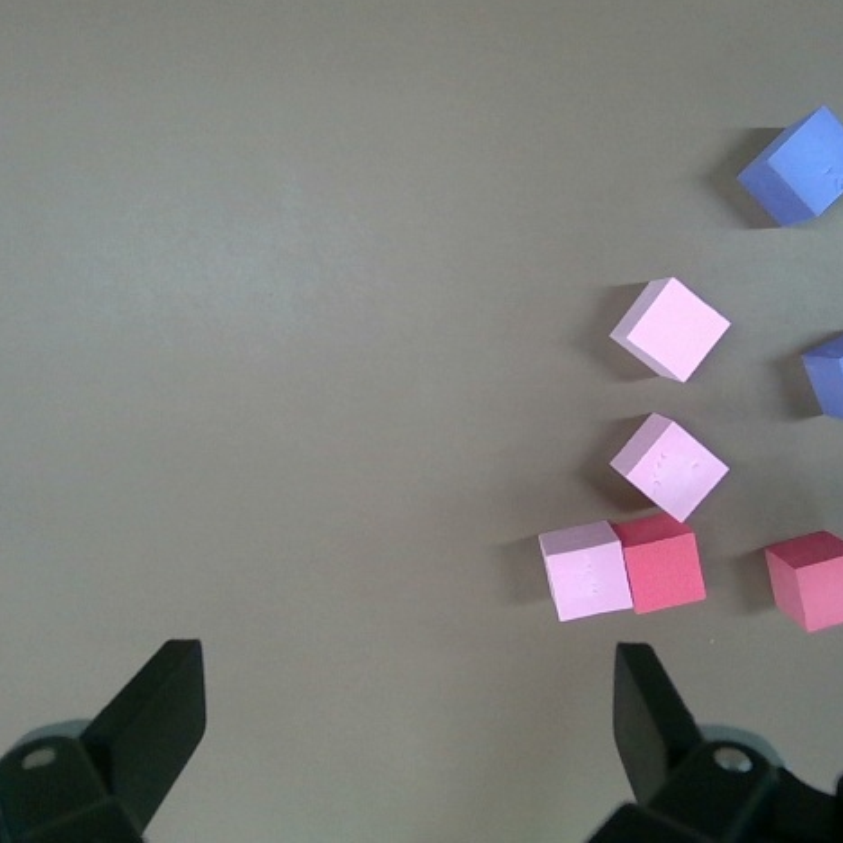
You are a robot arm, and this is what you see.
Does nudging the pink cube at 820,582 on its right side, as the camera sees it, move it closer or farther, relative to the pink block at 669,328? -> Closer
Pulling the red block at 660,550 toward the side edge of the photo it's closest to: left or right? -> Right
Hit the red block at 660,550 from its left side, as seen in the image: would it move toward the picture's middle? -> No
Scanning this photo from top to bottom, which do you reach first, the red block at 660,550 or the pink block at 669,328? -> The pink block
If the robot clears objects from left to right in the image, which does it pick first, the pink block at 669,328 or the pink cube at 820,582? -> The pink block
